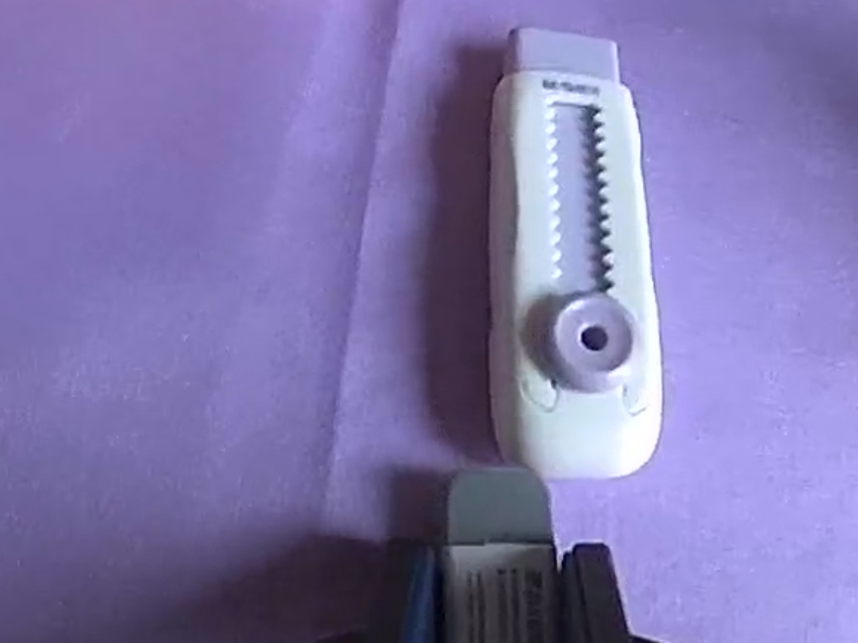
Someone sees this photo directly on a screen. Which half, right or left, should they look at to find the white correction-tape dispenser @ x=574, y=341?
Right.
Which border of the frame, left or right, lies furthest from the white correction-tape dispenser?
Left.
